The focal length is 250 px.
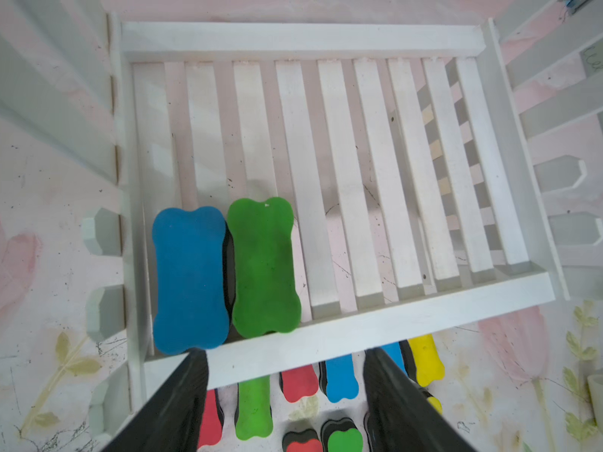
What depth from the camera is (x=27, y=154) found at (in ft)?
0.81

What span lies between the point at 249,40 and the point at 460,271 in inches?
8.36

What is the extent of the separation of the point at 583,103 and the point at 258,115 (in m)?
0.21

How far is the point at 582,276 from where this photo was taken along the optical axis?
186 millimetres

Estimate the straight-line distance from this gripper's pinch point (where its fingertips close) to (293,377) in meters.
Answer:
0.20

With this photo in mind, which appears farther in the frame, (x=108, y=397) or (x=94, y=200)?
(x=94, y=200)

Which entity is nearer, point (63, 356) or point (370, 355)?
point (370, 355)

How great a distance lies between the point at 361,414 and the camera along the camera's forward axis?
0.30 meters

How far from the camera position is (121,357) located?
0.24 m

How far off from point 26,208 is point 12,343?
0.403ft

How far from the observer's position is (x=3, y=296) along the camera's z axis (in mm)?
228

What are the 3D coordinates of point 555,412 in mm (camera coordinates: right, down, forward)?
(325, 224, 352)

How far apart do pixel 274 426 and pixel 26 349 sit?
25.3cm

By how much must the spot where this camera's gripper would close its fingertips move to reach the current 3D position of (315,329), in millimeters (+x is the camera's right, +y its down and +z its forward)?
(13, 8, 55)

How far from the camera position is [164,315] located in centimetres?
12.6

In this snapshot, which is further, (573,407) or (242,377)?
(573,407)

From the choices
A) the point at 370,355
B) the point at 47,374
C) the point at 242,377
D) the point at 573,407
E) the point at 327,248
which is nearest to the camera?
the point at 370,355

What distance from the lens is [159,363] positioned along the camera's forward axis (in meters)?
0.13

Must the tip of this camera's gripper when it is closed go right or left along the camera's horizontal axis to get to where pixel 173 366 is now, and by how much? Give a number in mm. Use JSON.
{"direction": "left", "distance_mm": 62}

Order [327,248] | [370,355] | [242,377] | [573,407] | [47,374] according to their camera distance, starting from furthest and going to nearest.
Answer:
1. [573,407]
2. [47,374]
3. [327,248]
4. [242,377]
5. [370,355]

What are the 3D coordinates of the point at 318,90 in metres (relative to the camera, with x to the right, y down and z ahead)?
(0.012, -0.095, 0.188)

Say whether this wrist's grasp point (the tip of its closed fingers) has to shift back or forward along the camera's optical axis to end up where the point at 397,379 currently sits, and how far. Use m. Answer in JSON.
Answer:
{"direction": "back", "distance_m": 0.018}

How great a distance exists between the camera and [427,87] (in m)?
0.21

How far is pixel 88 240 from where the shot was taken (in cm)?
10.6

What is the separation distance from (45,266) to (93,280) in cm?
4.7

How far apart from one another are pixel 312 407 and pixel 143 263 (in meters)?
0.24

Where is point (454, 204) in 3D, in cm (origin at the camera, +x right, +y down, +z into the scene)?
(11.4, -1.5, 19.8)
